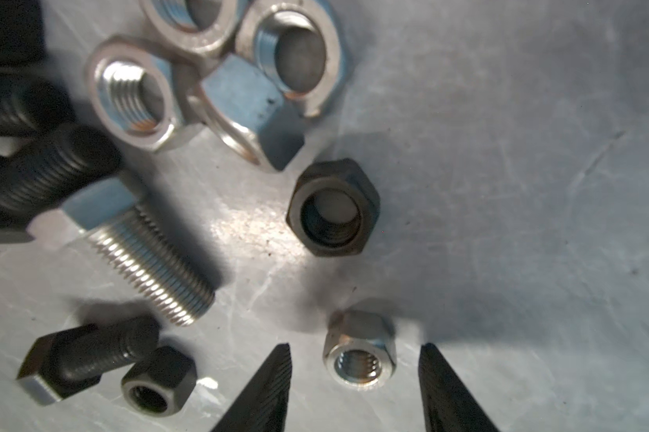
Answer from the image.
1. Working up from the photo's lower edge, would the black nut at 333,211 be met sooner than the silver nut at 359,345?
no
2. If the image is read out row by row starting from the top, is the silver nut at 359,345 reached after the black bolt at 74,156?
yes
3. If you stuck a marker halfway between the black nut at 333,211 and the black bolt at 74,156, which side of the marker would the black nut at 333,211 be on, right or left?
right
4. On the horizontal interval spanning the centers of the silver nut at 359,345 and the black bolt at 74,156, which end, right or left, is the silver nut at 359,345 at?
right
